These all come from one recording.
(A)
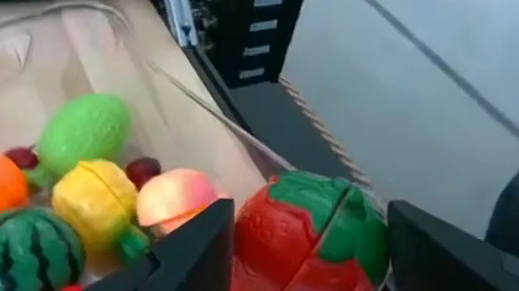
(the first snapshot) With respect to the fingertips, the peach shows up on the left side of the frame.
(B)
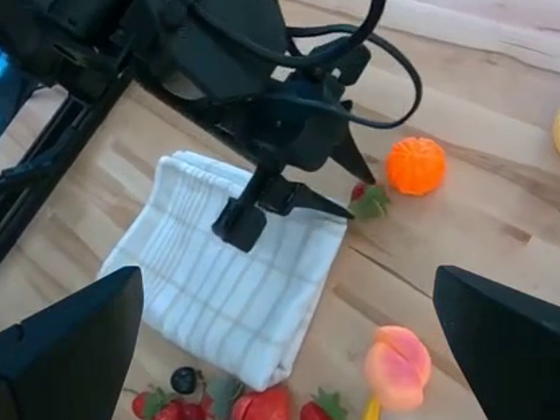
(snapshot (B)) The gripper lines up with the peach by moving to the right.
